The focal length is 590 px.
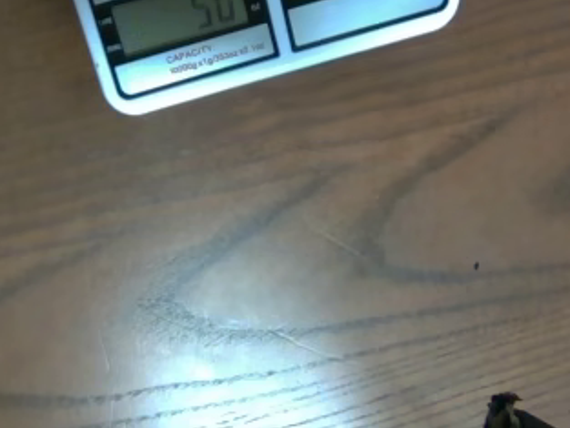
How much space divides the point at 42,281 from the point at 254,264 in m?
0.096

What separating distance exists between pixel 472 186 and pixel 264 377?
13.0 centimetres

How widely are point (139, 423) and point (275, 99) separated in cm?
16.3

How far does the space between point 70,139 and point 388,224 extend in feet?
0.486

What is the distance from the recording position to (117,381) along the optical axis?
0.266 m

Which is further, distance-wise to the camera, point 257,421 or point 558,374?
point 558,374

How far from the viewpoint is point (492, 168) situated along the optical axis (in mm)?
284

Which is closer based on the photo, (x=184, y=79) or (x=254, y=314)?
(x=184, y=79)

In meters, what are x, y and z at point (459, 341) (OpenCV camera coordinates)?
(0.082, 0.061, 0.292)

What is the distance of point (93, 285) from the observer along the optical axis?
259 millimetres

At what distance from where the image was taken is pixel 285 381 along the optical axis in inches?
11.02

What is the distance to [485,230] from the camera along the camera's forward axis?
0.287 meters

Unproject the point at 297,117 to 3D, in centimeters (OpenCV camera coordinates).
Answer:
(0.5, -4.2, 26.6)

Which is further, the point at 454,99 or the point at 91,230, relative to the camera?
the point at 454,99

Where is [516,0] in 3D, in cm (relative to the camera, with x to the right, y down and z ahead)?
(10.0, -9.3, 27.6)

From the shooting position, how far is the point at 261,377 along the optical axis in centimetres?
27.8

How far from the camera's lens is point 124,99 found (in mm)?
237

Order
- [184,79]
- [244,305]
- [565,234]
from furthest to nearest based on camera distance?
[565,234] → [244,305] → [184,79]

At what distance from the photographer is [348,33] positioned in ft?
0.819

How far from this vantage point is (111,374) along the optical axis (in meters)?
0.266

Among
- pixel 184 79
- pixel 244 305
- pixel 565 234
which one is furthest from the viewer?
pixel 565 234

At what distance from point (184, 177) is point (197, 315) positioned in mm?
64

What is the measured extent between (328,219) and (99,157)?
0.106m
